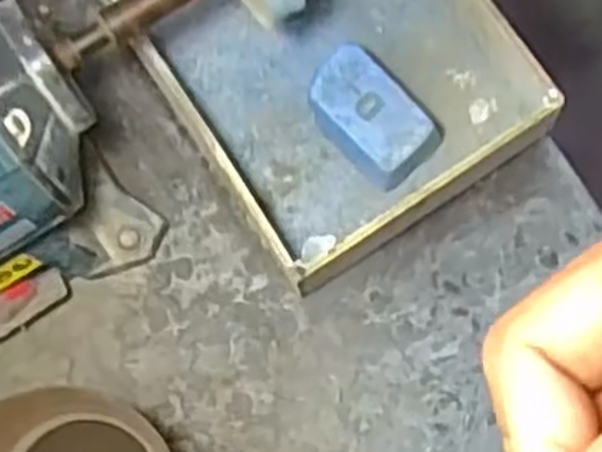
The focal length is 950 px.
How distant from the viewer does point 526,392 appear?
177 mm

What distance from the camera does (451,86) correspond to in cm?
61.1

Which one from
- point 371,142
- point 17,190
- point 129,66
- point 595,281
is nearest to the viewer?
point 595,281

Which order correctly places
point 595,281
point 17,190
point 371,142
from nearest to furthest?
point 595,281 → point 17,190 → point 371,142

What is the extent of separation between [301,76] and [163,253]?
141 millimetres

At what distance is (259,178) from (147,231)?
76 millimetres

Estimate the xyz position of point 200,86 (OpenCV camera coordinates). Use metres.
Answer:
(-0.062, -0.087, 0.619)

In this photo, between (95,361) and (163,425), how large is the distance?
0.191 ft

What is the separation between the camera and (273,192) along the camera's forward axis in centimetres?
60.3

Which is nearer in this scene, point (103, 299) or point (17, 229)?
point (17, 229)

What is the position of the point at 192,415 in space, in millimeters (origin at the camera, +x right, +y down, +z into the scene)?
(-67, 117, 586)

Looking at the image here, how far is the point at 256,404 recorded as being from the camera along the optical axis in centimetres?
58.5

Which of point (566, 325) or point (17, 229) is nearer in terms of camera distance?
point (566, 325)

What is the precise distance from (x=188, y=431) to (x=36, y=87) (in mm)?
230

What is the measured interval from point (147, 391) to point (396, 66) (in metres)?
0.258

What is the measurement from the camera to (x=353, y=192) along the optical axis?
23.58 inches

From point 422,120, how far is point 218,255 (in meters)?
0.153

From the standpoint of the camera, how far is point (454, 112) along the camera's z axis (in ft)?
1.995

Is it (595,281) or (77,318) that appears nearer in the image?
(595,281)

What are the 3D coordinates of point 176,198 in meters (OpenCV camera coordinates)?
(-0.078, -0.017, 0.614)

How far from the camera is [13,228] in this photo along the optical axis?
0.480 meters

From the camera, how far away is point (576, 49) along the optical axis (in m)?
1.357

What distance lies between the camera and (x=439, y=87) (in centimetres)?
61.1
